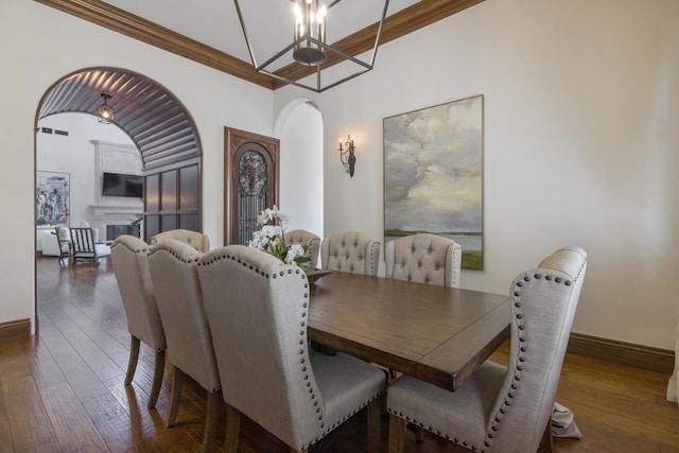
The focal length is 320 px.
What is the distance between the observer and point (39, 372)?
228 cm

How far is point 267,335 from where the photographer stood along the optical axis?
103 centimetres

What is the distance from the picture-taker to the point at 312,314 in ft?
4.68

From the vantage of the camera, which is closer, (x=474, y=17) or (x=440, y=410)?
(x=440, y=410)

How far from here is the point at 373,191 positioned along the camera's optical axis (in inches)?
150

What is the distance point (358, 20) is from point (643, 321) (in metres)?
3.72

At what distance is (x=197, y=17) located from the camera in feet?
11.3

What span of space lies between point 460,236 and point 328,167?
2.00 meters

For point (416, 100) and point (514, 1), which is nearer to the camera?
point (514, 1)

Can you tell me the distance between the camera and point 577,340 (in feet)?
8.49

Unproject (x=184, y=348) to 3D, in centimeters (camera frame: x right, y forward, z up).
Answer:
(-75, 156, -59)

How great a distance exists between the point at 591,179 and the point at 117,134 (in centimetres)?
1252

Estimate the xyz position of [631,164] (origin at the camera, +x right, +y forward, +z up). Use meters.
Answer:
(2.11, 2.32, 0.44)

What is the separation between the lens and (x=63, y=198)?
9.44 m

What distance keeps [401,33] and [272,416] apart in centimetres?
374

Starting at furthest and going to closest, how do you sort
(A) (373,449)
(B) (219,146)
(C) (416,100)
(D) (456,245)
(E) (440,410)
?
(B) (219,146) > (C) (416,100) > (D) (456,245) > (A) (373,449) > (E) (440,410)

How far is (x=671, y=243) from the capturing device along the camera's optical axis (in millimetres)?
2219

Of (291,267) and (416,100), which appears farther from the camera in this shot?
(416,100)

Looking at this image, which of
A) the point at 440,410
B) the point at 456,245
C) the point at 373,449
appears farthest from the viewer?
the point at 456,245

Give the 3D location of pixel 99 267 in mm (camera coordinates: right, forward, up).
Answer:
(-5274, 7082, -908)

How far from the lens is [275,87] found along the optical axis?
4926 millimetres

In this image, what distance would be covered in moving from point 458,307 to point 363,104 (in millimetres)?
3003

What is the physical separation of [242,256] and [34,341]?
3123mm
